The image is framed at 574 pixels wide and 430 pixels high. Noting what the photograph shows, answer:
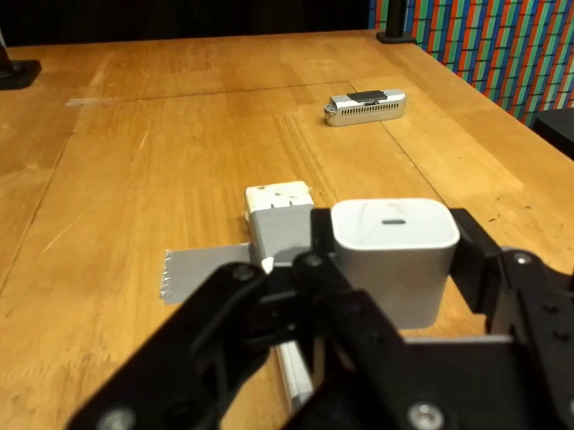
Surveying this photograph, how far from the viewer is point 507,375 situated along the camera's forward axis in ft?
0.281

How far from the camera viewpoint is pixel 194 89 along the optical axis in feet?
1.757

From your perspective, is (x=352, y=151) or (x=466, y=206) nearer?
(x=466, y=206)

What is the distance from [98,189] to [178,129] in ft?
0.377

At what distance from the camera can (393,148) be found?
41.0 cm

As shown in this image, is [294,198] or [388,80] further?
[388,80]

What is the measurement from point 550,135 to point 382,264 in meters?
0.383

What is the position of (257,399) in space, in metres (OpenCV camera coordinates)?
(-0.014, 0.090, 0.215)

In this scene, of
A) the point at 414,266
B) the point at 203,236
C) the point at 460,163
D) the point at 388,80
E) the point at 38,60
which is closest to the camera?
the point at 414,266

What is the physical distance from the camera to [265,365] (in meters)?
0.230

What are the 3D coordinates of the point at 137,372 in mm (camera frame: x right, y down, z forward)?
(-28, 29, 84)

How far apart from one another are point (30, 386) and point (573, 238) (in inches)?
13.58

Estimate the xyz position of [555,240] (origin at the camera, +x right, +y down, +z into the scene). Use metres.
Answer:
(0.191, 0.018, 0.298)

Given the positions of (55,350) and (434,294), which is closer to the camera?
(434,294)

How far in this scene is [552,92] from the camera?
1.037 meters

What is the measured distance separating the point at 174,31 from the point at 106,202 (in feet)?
1.449

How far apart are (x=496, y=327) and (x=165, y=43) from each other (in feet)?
2.208

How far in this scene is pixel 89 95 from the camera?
1.729 feet

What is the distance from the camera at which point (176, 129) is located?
45.2cm

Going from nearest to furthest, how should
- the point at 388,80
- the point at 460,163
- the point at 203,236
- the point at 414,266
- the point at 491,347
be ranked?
the point at 491,347
the point at 414,266
the point at 203,236
the point at 460,163
the point at 388,80

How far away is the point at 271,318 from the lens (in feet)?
0.383

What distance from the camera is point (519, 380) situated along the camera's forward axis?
84 millimetres

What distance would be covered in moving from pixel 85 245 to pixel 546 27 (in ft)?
3.415
